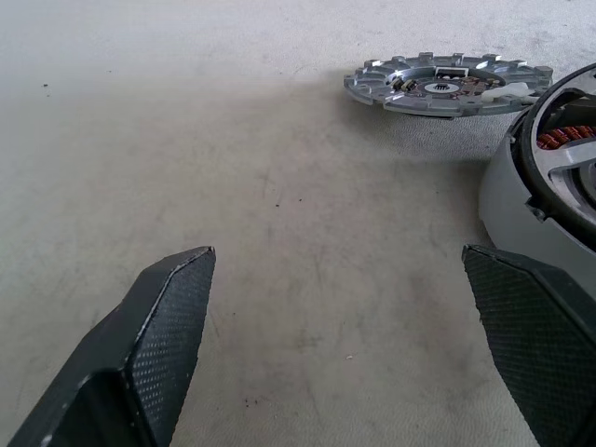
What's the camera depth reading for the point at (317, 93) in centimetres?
19.1

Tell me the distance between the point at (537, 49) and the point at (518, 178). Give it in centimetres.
16.4

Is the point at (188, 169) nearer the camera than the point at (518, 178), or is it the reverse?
point at (518, 178)

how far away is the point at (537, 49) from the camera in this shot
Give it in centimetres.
21.8

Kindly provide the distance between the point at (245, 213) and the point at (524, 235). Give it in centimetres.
9.1

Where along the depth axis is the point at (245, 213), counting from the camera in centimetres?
13.7

